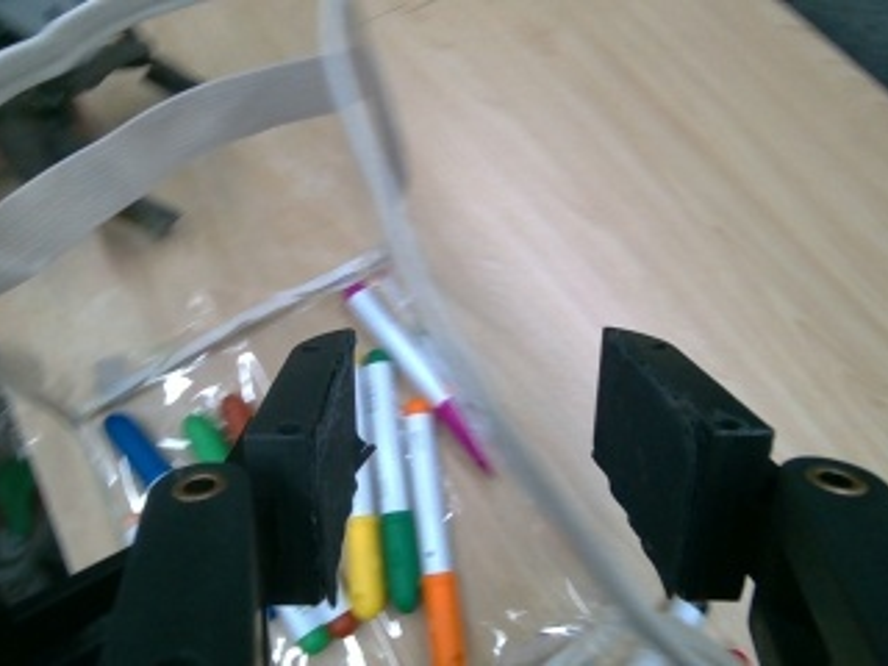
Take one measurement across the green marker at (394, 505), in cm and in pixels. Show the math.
True span ≈ 13.3 cm
Opposite edges: (376, 351), (407, 612)
Apparent span = √((407 − 376)² + (612 − 351)²) = 263 px
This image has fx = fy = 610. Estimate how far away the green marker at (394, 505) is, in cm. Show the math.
Distance = focal length × true span ÷ apparent span = 610 × 13.3 ÷ 263 = 30.8 cm
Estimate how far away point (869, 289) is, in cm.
36.8
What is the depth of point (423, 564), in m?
0.291
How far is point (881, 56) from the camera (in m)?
1.336
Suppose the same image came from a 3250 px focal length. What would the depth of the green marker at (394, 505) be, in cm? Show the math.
Distance = focal length × true span ÷ apparent span = 3250 × 13.3 ÷ 263 = 164.4 cm
